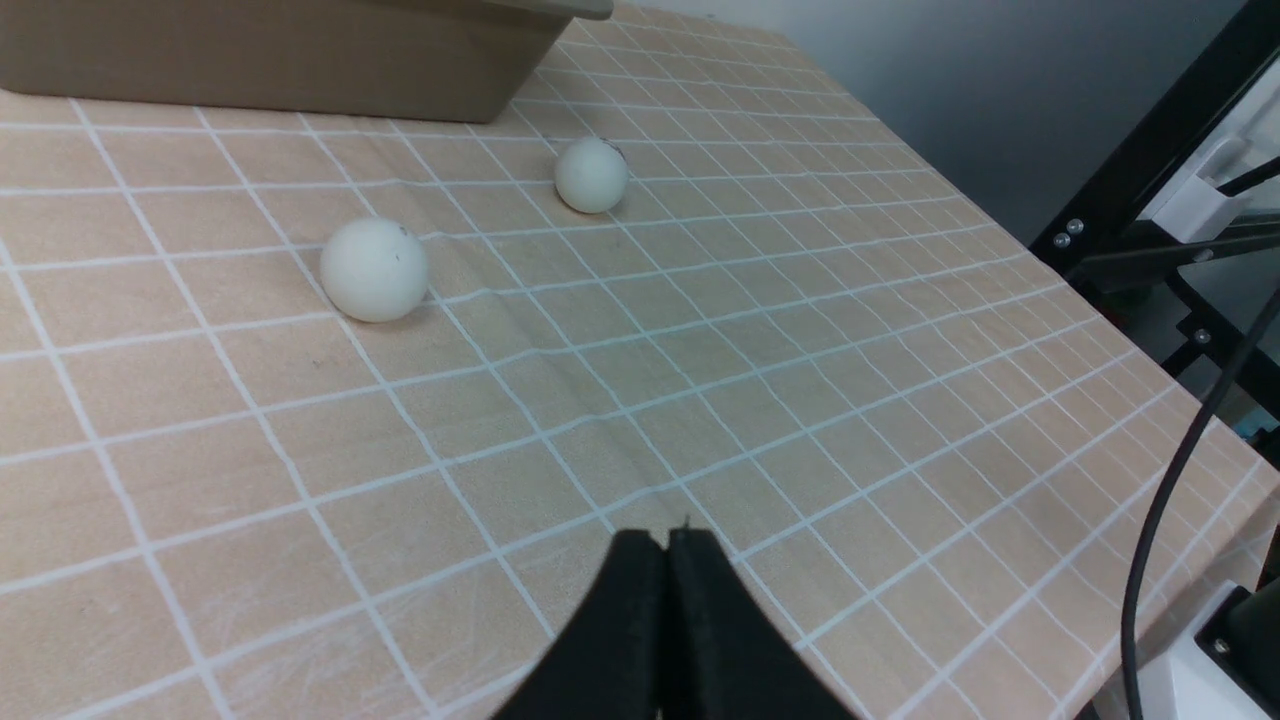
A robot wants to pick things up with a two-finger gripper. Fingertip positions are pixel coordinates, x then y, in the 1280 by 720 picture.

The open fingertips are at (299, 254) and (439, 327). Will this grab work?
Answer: Yes

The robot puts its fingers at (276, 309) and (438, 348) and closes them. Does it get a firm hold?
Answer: No

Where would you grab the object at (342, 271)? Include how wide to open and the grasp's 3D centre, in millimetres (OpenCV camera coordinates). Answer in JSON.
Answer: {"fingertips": [[290, 268], [442, 315]], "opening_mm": 58, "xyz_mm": [-105, -30, 345]}

